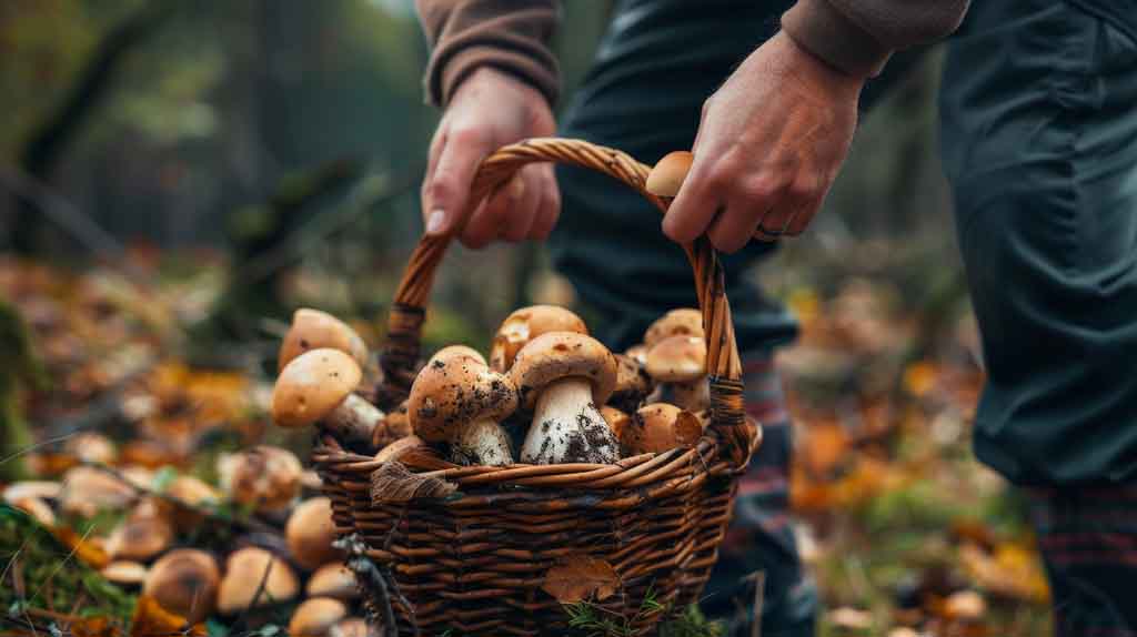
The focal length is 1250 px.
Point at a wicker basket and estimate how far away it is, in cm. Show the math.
Location: (539, 503)
Edge pixels: (385, 629), (726, 302)
Span in pixels = sqrt((726 - 385)^2 + (629 - 302)^2) = 472 px
True span ≈ 24.5 cm
Depth = focal length * true span / span in pixels = 1250 * 24.5 / 472 = 64.9 cm
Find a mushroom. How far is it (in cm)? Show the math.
Location: (566, 398)
Edge pixels: (559, 332), (574, 461)
Span in pixels = sqrt((574 - 559)^2 + (461 - 332)^2) = 130 px
True span ≈ 7.0 cm
Depth = focal length * true span / span in pixels = 1250 * 7.0 / 130 = 67.3 cm
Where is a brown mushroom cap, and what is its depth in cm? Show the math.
Location: (458, 396)
Edge pixels: (408, 408), (512, 383)
Span in pixels = sqrt((512 - 408)^2 + (408 - 383)^2) = 107 px
True span ≈ 5.6 cm
Depth = focal length * true span / span in pixels = 1250 * 5.6 / 107 = 65.4 cm
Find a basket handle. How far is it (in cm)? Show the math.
Location: (629, 175)
Edge pixels: (424, 236), (731, 335)
Span in pixels = sqrt((731 - 424)^2 + (335 - 236)^2) = 323 px
True span ≈ 17.9 cm
Depth = focal length * true span / span in pixels = 1250 * 17.9 / 323 = 69.3 cm
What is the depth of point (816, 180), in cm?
67.2
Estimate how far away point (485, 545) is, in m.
0.620
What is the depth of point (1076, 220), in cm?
74.9
